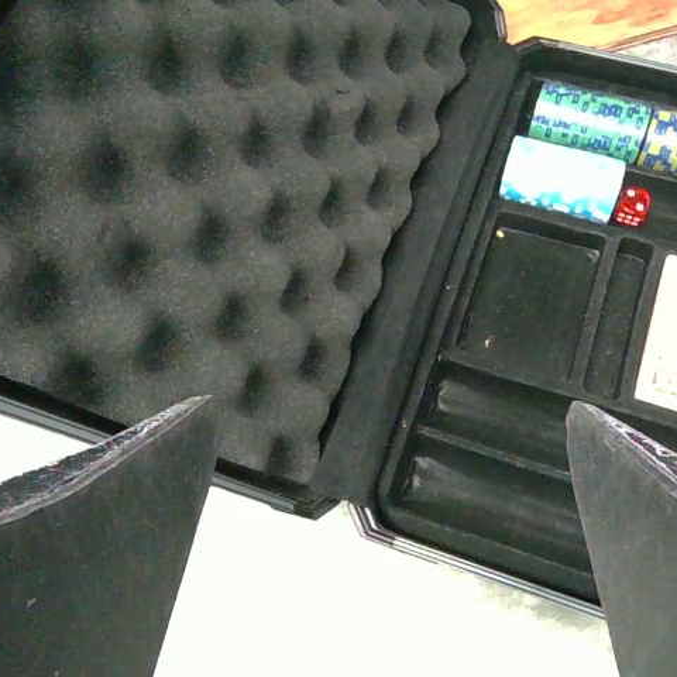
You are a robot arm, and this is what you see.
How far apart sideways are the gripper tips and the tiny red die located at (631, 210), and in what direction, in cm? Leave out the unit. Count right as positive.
13.5

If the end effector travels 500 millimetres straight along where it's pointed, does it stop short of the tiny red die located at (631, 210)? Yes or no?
No

